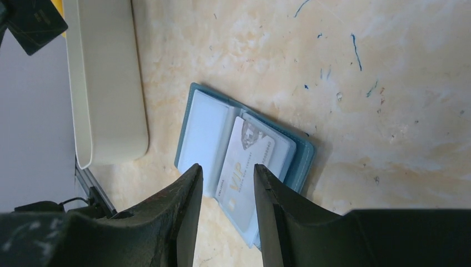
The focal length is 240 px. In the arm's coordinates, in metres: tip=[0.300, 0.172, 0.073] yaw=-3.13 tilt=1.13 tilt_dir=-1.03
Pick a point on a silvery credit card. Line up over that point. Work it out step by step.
Silvery credit card: at (250, 146)
Spot straight below the gripper: (284, 162)
Error right in the image ≈ -0.022 m
Error up in the image ≈ 0.013 m
Image right, in the arm's axes = (cos(yaw), sin(yaw)) = (cos(-3.13), sin(-3.13)) = (-1.000, -0.012)
Image up, in the arm's axes = (-sin(yaw), cos(yaw)) = (0.012, -1.000)
Move = error right · image right + error up · image up = -0.022 · (-1.000, -0.012) + 0.013 · (0.012, -1.000) = (0.022, -0.013) m
New position = tip + move = (0.300, 0.172) + (0.022, -0.013) = (0.322, 0.159) m
Length of the move = √(0.022² + (-0.013)²) = 0.026 m
Lined up already (within 0.02 m)? 0.026 ≥ 0.02, so no
